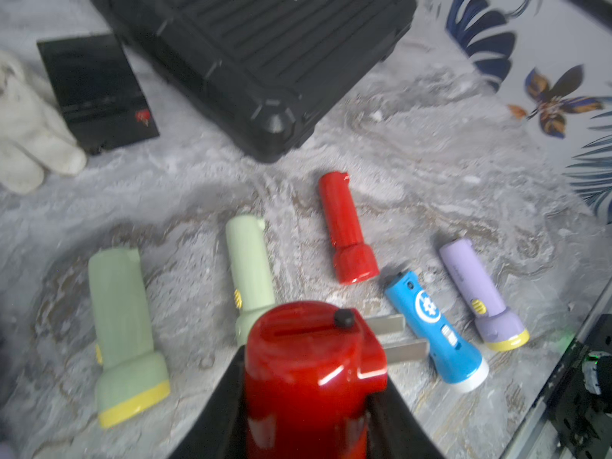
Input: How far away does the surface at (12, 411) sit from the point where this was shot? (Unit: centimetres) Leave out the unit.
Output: 20.0
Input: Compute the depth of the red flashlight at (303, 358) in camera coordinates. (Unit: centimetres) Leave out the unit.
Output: 6.6
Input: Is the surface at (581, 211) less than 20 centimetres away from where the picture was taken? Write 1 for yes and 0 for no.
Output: 0
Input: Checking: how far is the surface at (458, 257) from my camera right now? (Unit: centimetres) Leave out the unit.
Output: 31.1
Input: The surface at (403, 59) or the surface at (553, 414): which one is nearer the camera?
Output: surface at (553, 414)
